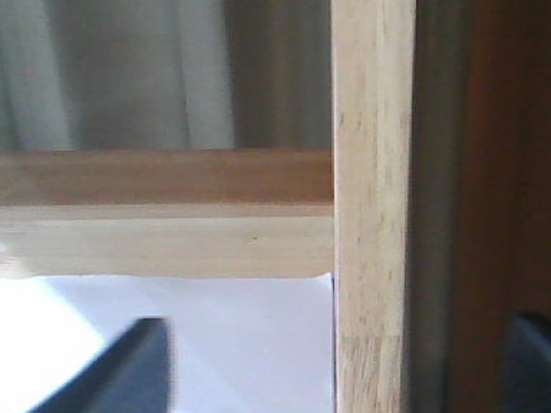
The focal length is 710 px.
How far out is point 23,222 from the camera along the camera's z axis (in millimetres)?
379

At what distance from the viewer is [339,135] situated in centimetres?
11.9

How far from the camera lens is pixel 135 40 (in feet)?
1.814

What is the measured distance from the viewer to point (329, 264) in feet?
0.676

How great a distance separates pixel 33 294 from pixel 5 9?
313mm

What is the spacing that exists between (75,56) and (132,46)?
4.7 centimetres

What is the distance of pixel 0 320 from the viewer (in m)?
0.334

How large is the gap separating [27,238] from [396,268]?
0.278m

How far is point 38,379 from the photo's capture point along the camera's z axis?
336mm

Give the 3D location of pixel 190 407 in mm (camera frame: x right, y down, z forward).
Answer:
(-27, 64, 233)

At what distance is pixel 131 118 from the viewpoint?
0.579 metres

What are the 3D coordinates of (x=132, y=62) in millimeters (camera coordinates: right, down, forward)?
(-110, -112, 561)

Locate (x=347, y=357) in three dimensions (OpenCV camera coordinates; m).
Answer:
(0.015, 0.032, 0.150)

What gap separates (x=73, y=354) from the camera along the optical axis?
332 millimetres

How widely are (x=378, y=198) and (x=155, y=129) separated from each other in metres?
0.475

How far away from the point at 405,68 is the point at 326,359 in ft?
0.370

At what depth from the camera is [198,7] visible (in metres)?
0.534
